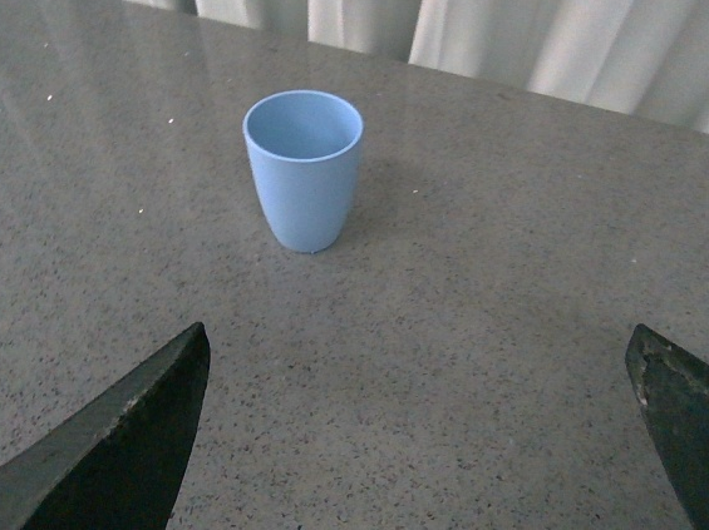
How far is the blue cup from the end of the gripper fingers?
0.295m.
